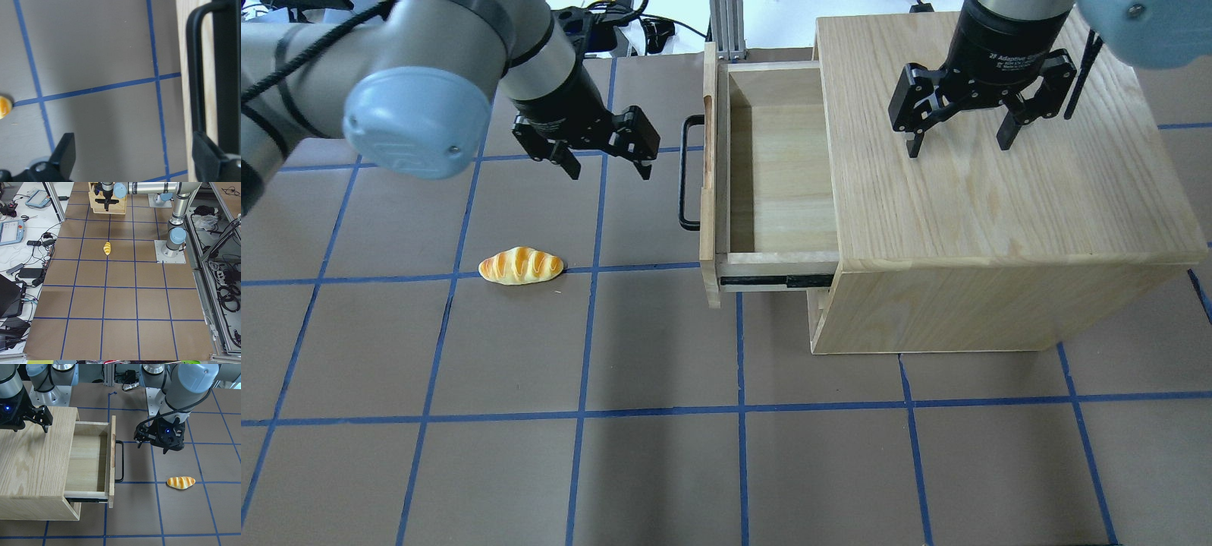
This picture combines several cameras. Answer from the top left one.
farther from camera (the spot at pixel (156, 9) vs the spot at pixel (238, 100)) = spot at pixel (156, 9)
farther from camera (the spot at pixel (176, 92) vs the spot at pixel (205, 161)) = spot at pixel (176, 92)
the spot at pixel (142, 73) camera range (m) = 0.410
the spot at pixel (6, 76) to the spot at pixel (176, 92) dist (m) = 0.342
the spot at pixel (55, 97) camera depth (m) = 0.386
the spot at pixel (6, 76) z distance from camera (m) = 0.362
